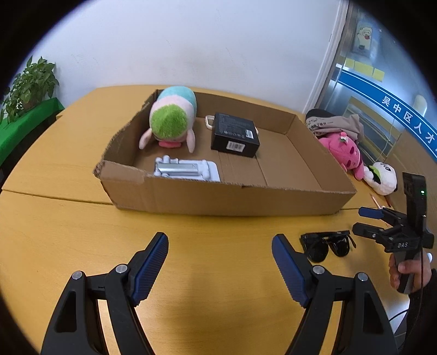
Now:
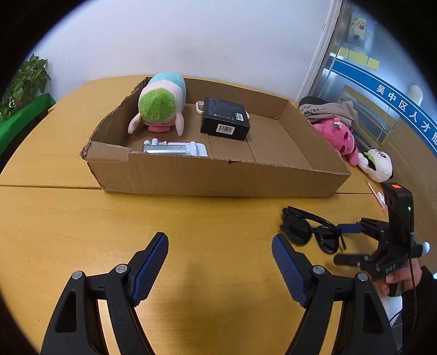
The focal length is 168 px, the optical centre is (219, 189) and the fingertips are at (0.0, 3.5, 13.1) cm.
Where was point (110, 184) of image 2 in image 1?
[123, 202]
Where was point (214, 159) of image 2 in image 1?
[228, 184]
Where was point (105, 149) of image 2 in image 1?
[119, 170]
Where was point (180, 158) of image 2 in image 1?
[194, 182]
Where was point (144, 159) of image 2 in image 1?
[159, 183]
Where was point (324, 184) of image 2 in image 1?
[331, 202]
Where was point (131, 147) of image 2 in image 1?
[143, 164]
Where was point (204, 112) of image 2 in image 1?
[214, 128]
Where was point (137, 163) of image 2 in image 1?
[152, 185]
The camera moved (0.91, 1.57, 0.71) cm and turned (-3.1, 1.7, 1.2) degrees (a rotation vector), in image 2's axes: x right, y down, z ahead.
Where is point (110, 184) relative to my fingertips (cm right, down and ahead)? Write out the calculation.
Same point in image 1: (123, 202)
Lens distortion: too large to triangulate
Depth ≈ 18.7 cm
Right of the camera ≈ -14.3 cm
Down from the camera ≈ -0.6 cm
From the fingertips = (right, down, depth) - fingertips = (-14.3, -0.6, 18.7) - (0.0, 3.5, 13.1) = (-14.3, -4.1, 5.6) cm
Between the fingers? no
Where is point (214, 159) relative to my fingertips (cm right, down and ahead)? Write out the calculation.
Same point in image 1: (228, 184)
Lens distortion: small
Corrected for the turn = (228, 184) rotated by (3.1, -1.7, -1.2) degrees = (223, 175)
Parallax in y = 175 - 159 = 16 px
Pixels from centre = 175 - 189 = -14 px
Depth = (focal length × move down - pixels from centre × move ahead) / parallax = (168 × 1.57 - (-14) × 0.71) / 16 = (263.76 - (-9.94)) / 16 = 273.7 / 16 = 17.1 cm
Right of the camera = (x - centre x) × depth / focal length = (214 - 219) × 17.1 / 168 = -0.5 cm
Down from the camera = (y - centre y) × depth / focal length = (159 - 189) × 17.1 / 168 = -3.1 cm
From the fingertips = (right, down, depth) - fingertips = (-0.5, -3.1, 17.1) - (0.0, 3.5, 13.1) = (-0.5, -6.6, 4.0) cm
Between the fingers? no
